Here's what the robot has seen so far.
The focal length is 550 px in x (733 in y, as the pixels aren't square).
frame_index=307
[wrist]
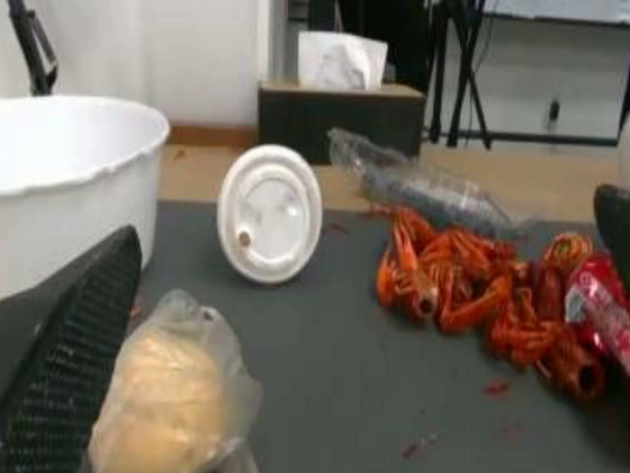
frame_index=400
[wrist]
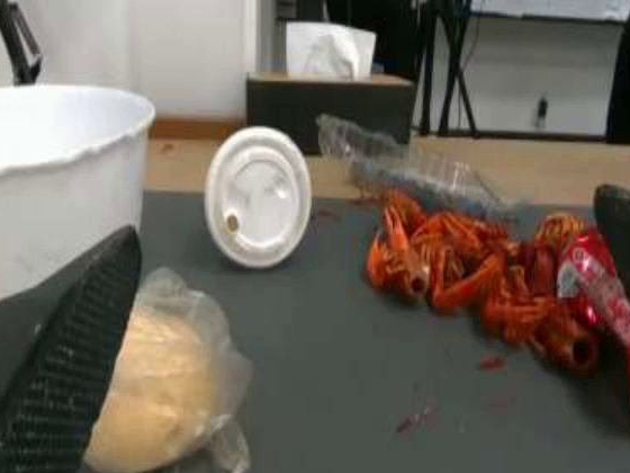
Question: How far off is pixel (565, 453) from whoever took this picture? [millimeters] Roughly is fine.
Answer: 314

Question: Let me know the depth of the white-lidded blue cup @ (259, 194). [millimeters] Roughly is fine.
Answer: 453

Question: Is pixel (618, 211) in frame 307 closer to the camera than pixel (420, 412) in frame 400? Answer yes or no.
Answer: Yes

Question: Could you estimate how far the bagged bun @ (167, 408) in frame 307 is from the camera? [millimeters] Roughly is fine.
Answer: 287

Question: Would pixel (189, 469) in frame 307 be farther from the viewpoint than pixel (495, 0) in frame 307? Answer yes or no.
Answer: No

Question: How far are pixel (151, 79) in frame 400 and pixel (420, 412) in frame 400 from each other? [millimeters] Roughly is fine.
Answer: 587

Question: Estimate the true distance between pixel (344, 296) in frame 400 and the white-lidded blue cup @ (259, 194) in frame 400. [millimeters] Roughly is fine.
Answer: 94

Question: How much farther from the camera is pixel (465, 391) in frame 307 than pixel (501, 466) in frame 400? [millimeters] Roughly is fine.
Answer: 80

